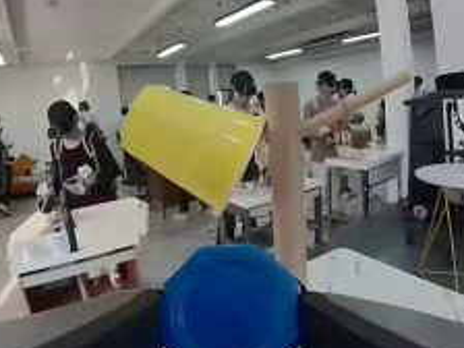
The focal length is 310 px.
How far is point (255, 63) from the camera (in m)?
5.665
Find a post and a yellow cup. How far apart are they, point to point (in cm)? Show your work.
Post: pixel (280, 96), depth ≈ 18.3 cm
Yellow cup: pixel (201, 146), depth ≈ 18.3 cm
Difference across the image ≈ 5.5 cm
Depth difference = 18.3 - 18.3 = 0.0 cm
Distance = √(difference across the image² + depth difference²) = √(5.5² + 0.0²) = 5.5 cm
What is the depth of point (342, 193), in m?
3.140
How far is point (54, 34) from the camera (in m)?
4.479
